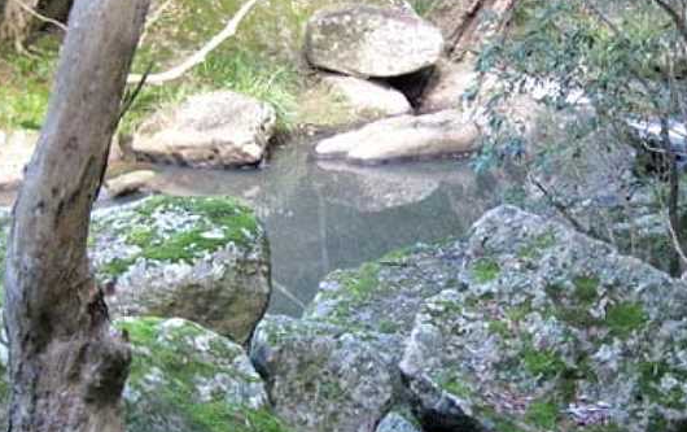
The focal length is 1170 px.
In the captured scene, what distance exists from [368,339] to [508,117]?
4.12 m

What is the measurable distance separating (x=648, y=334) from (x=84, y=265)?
11.2 ft

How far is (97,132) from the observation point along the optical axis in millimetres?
3075

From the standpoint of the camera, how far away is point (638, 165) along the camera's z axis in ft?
33.5

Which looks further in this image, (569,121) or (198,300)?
(569,121)

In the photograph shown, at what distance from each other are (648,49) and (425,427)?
4.37 metres

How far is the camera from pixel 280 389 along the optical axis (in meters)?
5.88

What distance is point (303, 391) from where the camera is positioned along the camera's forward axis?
19.4 ft

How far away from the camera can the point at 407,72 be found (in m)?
21.1

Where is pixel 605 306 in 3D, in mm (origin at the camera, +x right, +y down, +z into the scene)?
(1340, 463, 5952)

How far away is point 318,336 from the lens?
6143mm

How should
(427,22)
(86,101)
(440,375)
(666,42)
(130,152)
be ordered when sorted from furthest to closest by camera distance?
(427,22), (130,152), (666,42), (440,375), (86,101)

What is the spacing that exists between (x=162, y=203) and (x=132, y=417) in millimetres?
2683

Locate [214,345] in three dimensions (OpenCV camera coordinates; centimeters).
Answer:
(-54, 55, 493)

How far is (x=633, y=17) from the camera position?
9811 millimetres

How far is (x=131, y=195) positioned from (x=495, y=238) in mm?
9603

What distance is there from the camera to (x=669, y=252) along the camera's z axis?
363 inches

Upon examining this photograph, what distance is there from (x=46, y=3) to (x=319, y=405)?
52.0 feet

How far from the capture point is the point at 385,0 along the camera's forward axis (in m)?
24.8

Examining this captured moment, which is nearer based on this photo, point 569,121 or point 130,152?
point 569,121

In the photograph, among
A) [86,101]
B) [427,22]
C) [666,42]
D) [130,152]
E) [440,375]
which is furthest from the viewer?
[427,22]

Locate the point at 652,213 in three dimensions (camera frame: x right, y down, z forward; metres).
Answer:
(2.78, -0.02, 10.48)

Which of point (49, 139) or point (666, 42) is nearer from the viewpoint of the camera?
point (49, 139)
